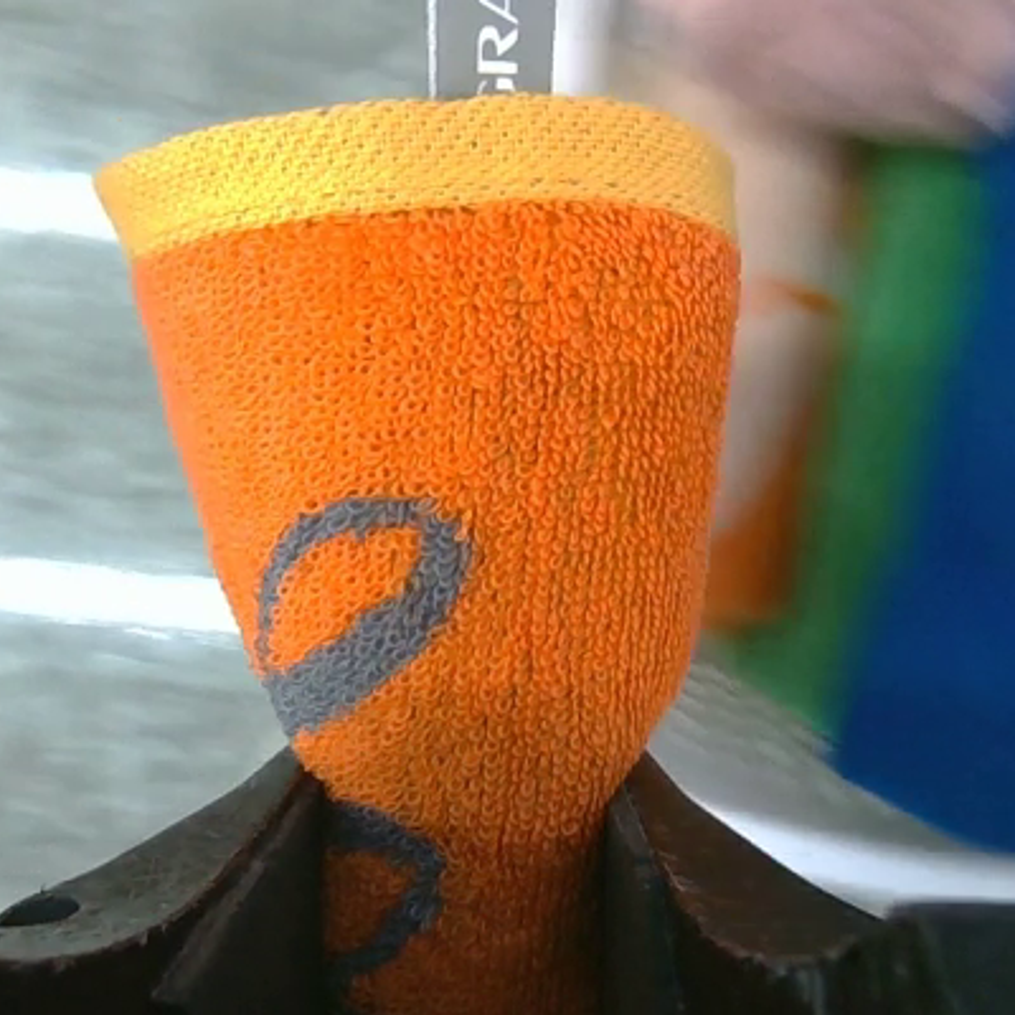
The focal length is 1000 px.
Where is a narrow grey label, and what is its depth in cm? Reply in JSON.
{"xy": [491, 44], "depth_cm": 11.8}
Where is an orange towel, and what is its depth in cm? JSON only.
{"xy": [440, 323], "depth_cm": 9.0}
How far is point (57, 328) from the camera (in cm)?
28.6
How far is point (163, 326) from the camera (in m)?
0.099
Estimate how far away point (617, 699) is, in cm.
10.5
